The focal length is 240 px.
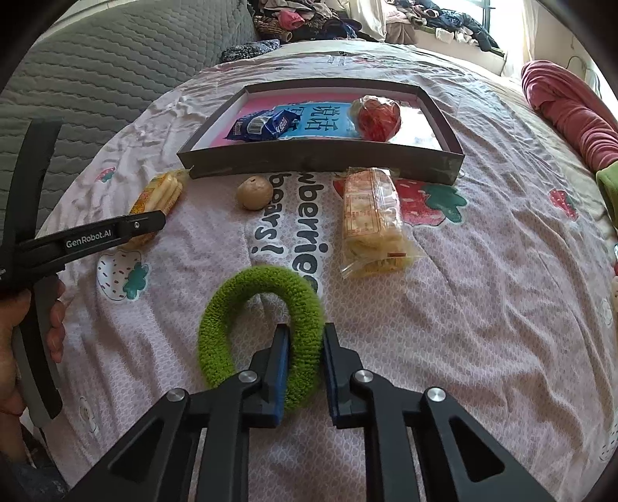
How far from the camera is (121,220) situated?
11.8 cm

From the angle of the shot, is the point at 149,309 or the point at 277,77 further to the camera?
the point at 277,77

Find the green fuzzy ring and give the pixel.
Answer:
[267,328]

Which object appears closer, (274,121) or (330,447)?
(330,447)

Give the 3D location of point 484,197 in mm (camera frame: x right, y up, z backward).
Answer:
(171, 70, -174)

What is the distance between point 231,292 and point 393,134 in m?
0.209

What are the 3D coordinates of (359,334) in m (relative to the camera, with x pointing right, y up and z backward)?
(0.028, -0.036, -0.125)

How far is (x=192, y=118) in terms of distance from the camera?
1.119 ft

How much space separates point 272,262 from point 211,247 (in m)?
0.058

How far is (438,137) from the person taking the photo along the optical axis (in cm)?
22.2

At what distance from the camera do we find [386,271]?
14.2cm

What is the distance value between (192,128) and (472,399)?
0.481m

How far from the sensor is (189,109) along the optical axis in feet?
1.225

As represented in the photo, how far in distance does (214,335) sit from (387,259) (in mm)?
109

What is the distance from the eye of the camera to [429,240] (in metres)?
0.155

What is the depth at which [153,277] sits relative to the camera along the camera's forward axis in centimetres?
16.9

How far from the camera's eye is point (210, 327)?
121 millimetres

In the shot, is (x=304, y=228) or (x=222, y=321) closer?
(x=222, y=321)
